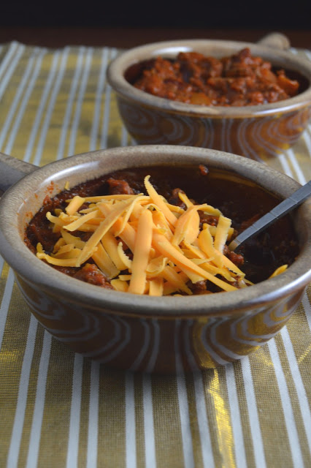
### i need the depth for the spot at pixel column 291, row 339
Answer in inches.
Roughly 14.9in from the viewpoint.

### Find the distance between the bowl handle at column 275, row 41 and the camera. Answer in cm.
Close to 60.5cm.

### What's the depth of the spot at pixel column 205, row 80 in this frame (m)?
0.538m from the camera.

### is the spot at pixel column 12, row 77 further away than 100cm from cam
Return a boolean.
false

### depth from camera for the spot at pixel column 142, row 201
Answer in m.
0.365m or so.

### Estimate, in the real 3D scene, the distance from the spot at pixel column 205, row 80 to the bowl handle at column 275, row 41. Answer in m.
Somewhere around 0.092m.

